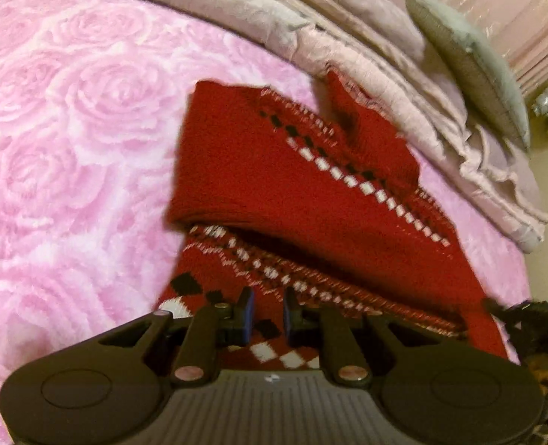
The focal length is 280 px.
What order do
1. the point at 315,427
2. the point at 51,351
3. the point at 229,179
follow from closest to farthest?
the point at 315,427, the point at 51,351, the point at 229,179

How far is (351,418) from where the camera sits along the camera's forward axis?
4.5cm

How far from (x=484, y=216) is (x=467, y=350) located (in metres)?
0.80

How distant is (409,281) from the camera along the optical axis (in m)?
0.28

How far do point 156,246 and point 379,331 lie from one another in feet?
0.50

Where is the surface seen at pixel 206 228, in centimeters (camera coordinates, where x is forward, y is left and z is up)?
(19.1, 4.7, -0.4)

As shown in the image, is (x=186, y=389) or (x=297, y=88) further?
(x=297, y=88)

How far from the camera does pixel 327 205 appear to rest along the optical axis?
0.27m

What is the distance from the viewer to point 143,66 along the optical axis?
0.817 ft

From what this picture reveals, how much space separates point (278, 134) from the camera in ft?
0.91

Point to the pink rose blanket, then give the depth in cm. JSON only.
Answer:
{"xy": [71, 144], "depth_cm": 17.4}

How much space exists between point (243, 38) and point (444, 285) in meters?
0.47

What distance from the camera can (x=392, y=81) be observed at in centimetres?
40.8

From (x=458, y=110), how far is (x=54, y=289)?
0.65m

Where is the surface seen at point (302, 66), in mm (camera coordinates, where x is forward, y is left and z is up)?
(400, -46, 250)

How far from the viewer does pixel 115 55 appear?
0.24 m

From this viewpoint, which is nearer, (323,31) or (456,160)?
(323,31)

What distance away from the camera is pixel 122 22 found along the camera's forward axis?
0.869 ft
